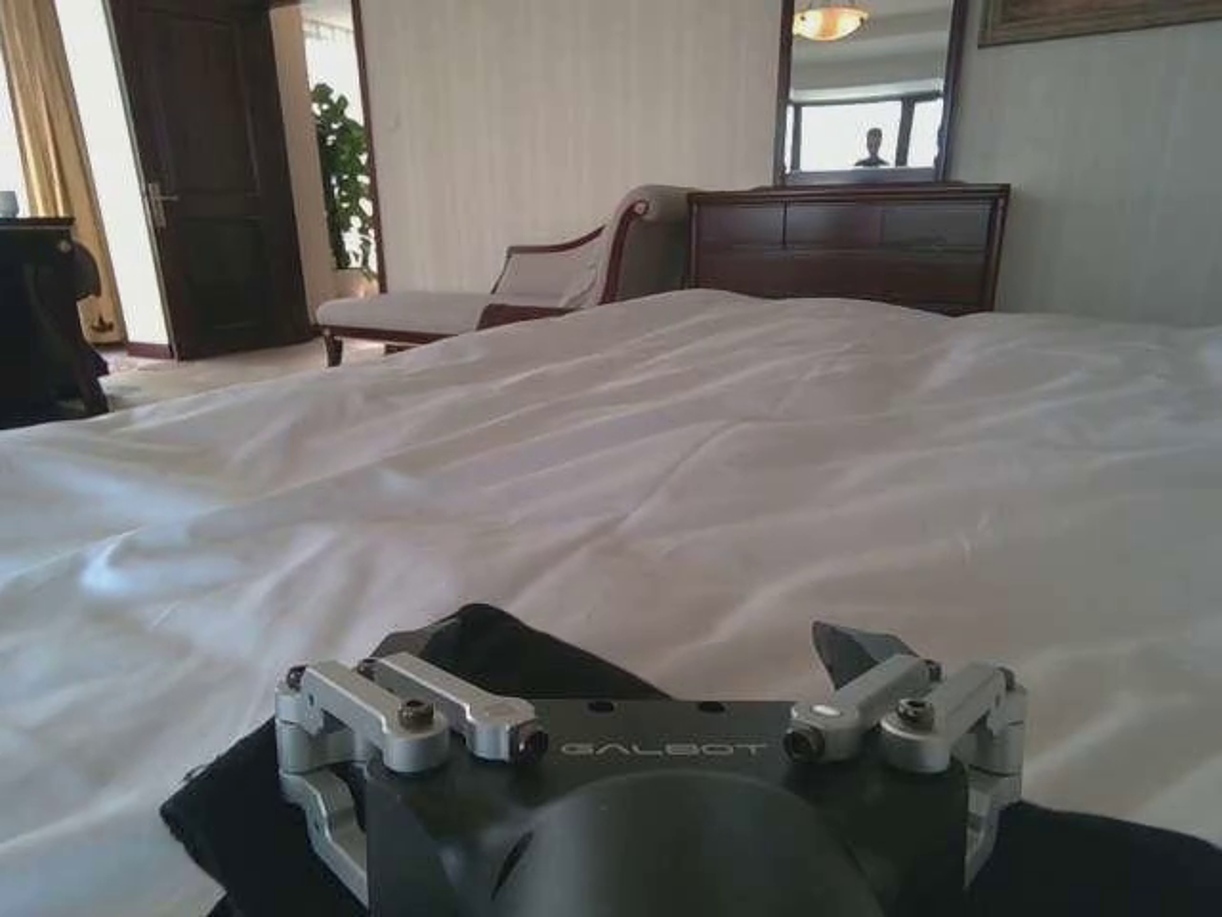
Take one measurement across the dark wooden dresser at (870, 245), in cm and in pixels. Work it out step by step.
Real size ~ 113.1 cm
Edge pixels: (692, 240), (1001, 250)
Size in pixels = sqrt((1001 - 692)**2 + (250 - 240)**2) = 309 px
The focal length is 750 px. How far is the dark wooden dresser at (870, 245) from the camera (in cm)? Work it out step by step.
Depth = focal length * real size / size in pixels = 750 * 113.1 / 309 = 274.5 cm
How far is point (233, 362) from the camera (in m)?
4.30
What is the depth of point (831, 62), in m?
3.03
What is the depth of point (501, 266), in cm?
409.4
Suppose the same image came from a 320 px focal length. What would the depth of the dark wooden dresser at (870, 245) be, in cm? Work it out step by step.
Depth = focal length * real size / size in pixels = 320 * 113.1 / 309 = 117.1 cm
